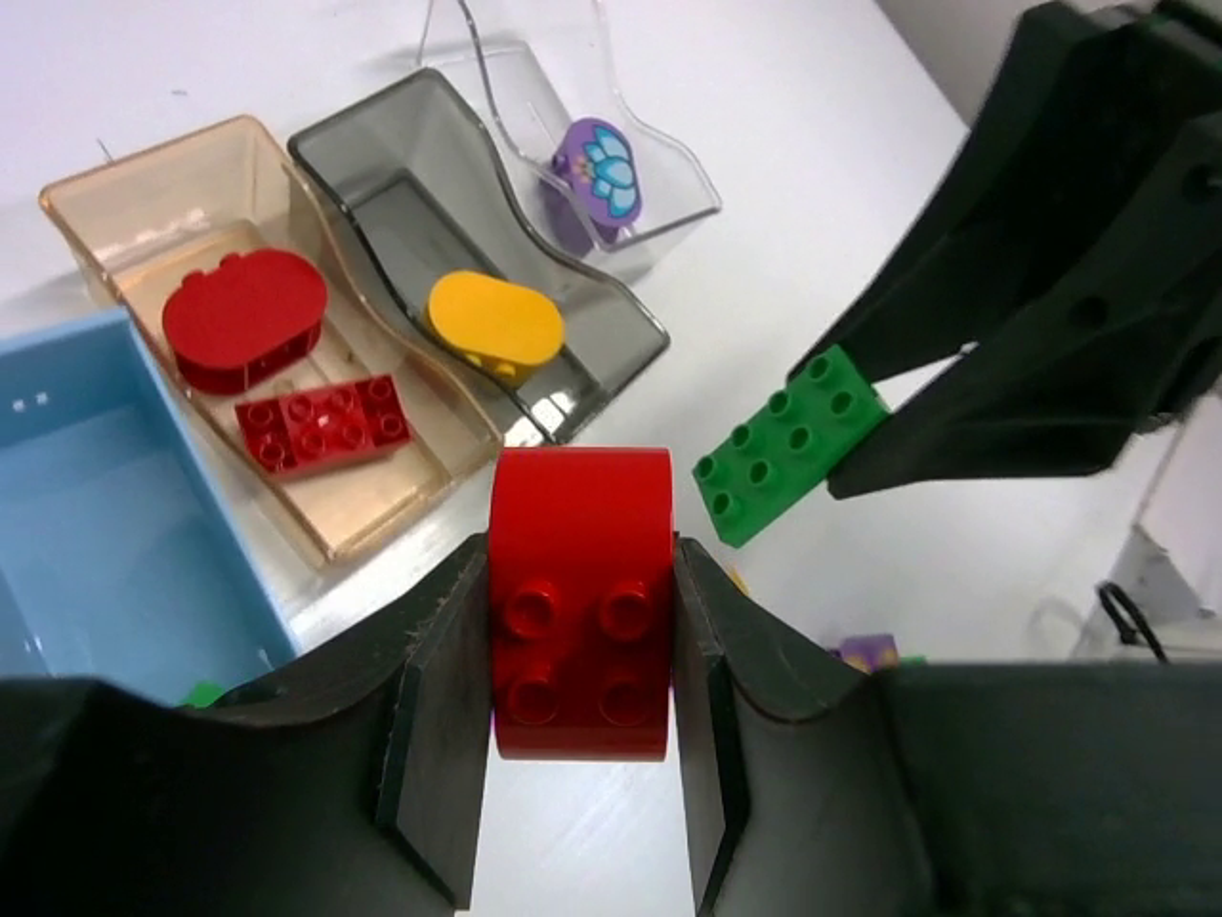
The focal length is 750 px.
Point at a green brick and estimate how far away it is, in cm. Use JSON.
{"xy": [778, 457], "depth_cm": 22.8}
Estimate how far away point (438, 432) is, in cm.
34.6
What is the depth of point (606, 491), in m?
0.132
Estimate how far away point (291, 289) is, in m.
0.300
